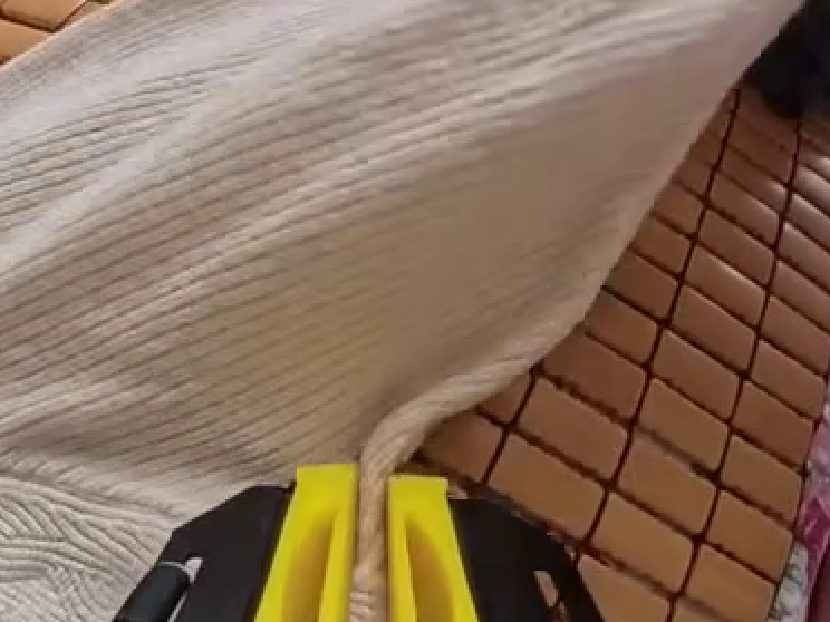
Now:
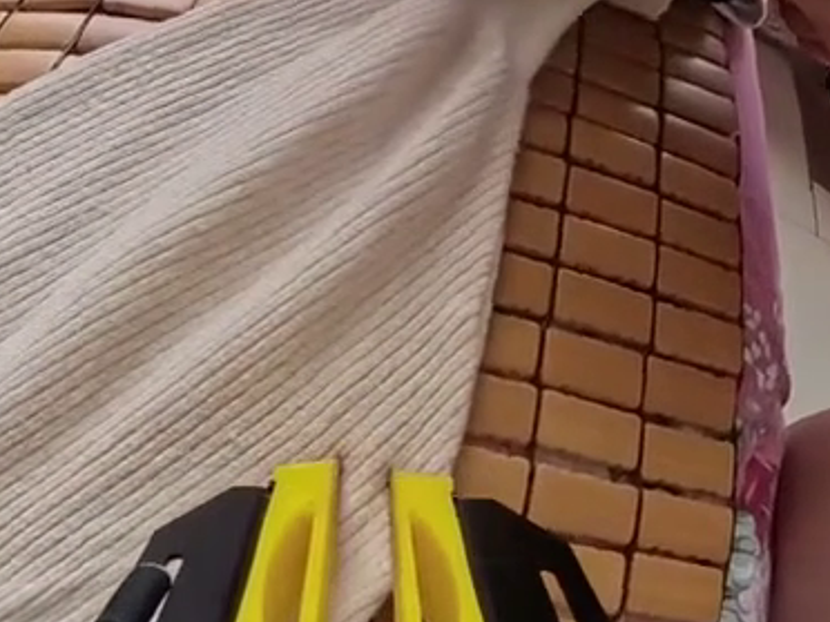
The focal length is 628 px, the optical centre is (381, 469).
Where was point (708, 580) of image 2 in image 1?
[761, 591]
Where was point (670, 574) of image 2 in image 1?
[731, 573]
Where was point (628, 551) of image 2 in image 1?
[697, 540]
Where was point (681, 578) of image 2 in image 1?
[739, 580]
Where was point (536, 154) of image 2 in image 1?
[680, 190]
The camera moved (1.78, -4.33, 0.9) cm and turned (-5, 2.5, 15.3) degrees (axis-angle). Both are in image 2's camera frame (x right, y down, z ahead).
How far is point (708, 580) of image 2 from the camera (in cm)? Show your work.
In image 1: (761, 591)
Lens distortion: too large to triangulate
Estimated depth ~ 17.9 cm
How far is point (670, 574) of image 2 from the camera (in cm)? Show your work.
In image 1: (731, 573)
Lens distortion: too large to triangulate
Estimated depth ~ 17.8 cm
